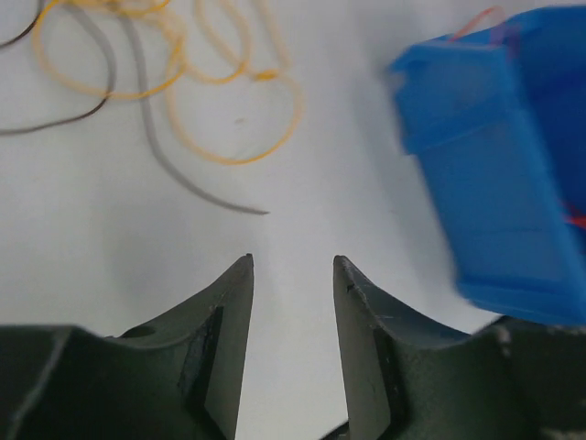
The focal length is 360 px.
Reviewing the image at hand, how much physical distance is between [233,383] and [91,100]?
224 millimetres

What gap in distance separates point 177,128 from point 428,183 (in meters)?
0.21

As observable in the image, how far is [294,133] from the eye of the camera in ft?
0.93

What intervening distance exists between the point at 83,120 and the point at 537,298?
1.082ft

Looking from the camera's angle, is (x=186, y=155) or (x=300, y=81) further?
(x=300, y=81)

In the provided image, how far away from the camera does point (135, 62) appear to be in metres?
0.25

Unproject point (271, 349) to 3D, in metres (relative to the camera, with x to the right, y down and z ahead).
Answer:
(-0.018, 0.094, 0.265)

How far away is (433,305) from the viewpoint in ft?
1.02

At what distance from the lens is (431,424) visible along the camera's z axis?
2.02 inches

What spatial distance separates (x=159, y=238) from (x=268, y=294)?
8.8 centimetres

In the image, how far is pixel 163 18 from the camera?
0.26 meters

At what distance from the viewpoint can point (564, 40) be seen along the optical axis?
11.53 inches

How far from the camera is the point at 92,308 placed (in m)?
0.23

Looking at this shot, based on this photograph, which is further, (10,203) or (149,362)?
(10,203)

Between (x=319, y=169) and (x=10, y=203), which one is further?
(x=319, y=169)

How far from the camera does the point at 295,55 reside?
28.8cm

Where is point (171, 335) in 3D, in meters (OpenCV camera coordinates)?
(-0.025, 0.023, 0.071)

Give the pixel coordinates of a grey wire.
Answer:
[175,174]
